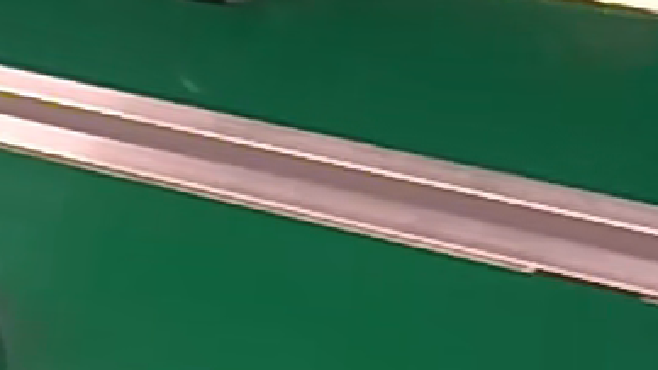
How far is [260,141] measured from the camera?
1075 mm

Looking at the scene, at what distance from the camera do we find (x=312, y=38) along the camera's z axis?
1542 millimetres

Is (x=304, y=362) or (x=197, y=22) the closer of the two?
(x=304, y=362)

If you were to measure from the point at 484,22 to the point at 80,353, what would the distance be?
804 millimetres

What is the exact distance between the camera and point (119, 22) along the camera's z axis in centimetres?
150.7

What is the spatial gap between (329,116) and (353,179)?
0.572 meters

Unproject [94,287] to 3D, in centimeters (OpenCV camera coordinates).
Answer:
(-17.0, 7.4, 90.9)

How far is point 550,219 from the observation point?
94.0 centimetres

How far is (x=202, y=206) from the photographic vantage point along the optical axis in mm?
925

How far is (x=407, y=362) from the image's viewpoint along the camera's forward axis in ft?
2.937

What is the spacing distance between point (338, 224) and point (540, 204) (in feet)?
0.528

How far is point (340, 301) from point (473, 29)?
2.332 ft

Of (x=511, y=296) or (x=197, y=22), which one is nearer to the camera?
(x=511, y=296)

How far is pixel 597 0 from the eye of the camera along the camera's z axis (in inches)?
52.95

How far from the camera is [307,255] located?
91.9 cm

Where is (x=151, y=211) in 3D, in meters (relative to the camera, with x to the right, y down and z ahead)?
(-0.131, 0.019, 0.920)

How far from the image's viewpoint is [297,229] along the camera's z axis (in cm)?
92.1

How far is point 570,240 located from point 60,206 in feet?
1.240

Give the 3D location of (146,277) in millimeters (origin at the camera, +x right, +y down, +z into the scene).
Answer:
(-134, 68, 917)

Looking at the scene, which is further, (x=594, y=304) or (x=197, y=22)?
(x=197, y=22)

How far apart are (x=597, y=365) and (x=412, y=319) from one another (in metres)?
0.139
